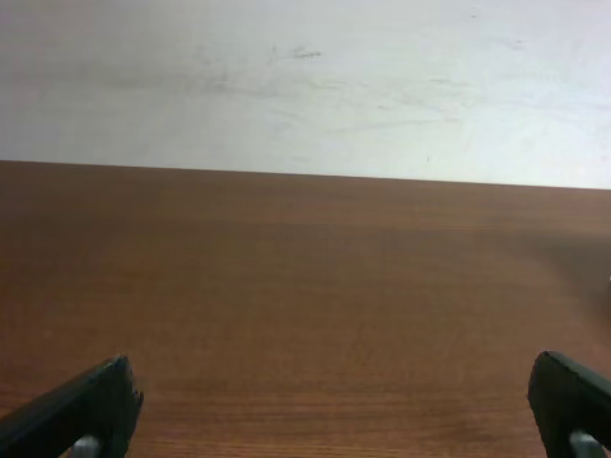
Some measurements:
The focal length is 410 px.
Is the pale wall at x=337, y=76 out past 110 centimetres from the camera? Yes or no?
No.
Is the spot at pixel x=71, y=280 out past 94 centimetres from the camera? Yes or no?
No.
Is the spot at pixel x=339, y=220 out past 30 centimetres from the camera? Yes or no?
Yes.
